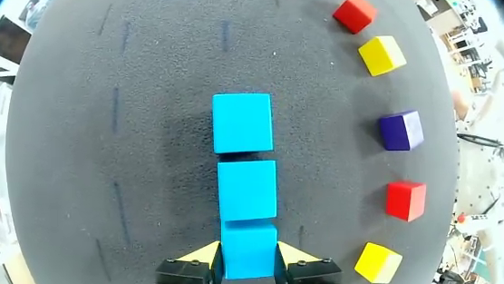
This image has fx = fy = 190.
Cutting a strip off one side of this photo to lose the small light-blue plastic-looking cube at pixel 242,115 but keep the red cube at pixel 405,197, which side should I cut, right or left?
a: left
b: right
a
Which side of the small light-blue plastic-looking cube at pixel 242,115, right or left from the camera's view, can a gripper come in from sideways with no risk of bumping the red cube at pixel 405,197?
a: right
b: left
b
